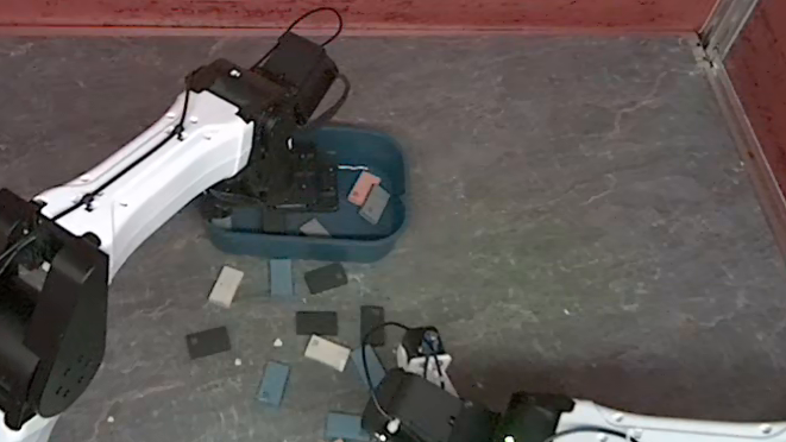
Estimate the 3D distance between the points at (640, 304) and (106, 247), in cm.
68.7
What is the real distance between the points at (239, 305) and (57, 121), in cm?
36.2
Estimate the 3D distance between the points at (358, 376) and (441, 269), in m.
0.170
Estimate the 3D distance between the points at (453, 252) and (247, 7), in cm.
45.7
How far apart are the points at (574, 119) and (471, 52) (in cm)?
16.8
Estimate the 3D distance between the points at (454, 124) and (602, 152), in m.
0.190
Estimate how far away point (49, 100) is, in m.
1.154
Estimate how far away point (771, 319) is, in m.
0.962
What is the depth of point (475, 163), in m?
1.096
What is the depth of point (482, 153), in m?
1.108
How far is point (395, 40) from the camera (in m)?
1.235
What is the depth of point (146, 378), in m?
0.912
